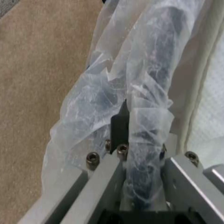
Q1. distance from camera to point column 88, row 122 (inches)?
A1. Looks like 6.2 inches.

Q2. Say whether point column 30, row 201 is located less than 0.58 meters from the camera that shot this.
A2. yes

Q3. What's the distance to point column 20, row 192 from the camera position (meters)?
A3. 0.348 meters, roughly.

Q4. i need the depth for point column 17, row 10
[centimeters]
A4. About 45.2 centimeters.

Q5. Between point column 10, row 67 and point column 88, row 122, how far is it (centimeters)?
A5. My estimate is 37.0 centimeters.

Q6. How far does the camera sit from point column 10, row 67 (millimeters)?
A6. Maybe 411 millimeters.

